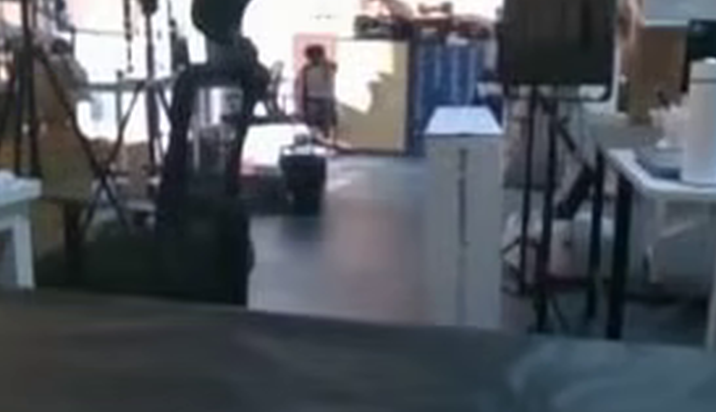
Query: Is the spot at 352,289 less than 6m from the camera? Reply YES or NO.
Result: YES
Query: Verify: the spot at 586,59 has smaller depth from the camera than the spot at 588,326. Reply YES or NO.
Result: YES
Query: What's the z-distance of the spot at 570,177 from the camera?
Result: approximately 4.27m
